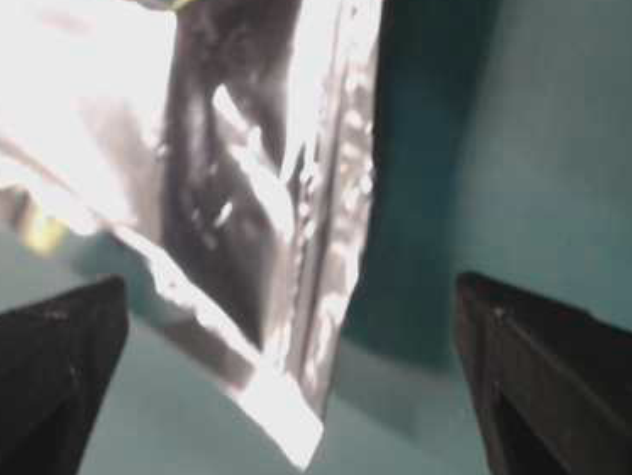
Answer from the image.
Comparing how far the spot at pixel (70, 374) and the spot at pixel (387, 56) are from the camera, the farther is the spot at pixel (387, 56).
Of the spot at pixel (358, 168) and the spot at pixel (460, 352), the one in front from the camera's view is the spot at pixel (460, 352).
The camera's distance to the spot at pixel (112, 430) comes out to 33 centimeters.
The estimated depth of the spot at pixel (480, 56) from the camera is 21 centimeters.
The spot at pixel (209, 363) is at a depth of 27 centimeters.
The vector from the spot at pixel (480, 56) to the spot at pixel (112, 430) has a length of 18 centimeters.
